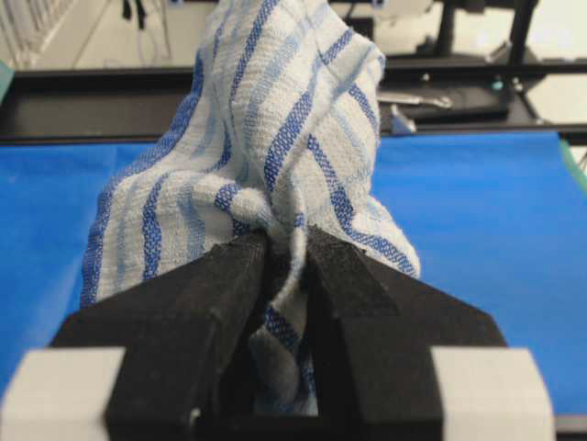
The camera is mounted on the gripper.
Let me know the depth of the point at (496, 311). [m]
It's about 0.104m away.
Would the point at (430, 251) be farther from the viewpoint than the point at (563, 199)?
No.
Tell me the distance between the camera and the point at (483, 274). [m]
Looks like 0.117m.
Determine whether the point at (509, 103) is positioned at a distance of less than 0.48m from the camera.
No.
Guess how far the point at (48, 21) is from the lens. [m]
Maybe 2.340m.
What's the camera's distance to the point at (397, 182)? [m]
The camera is 0.629m from the point at (397, 182).
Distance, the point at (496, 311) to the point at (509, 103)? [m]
They're about 0.732m apart.
